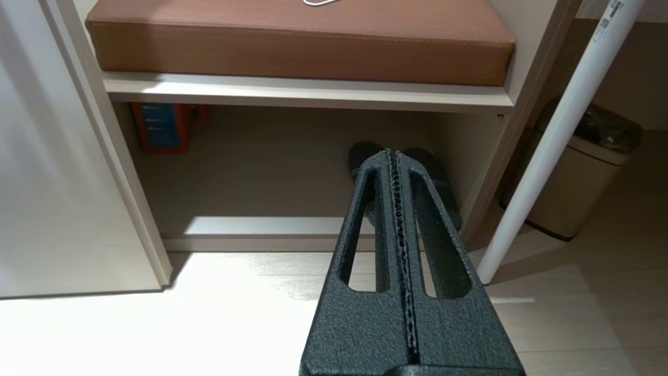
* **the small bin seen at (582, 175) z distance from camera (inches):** 36
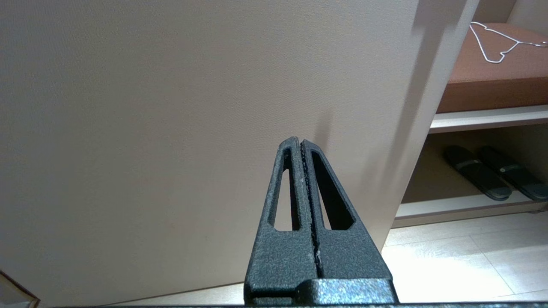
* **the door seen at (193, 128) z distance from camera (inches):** 19
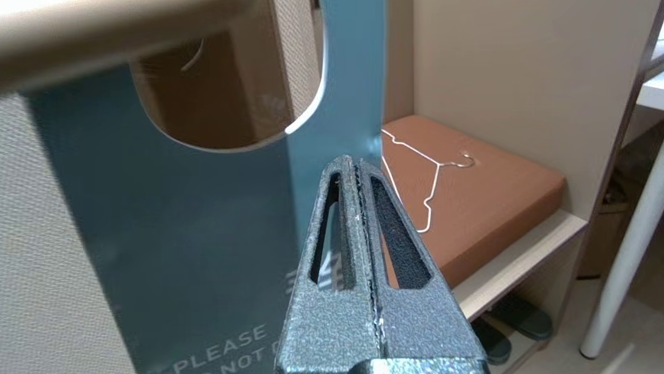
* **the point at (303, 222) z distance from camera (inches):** 6
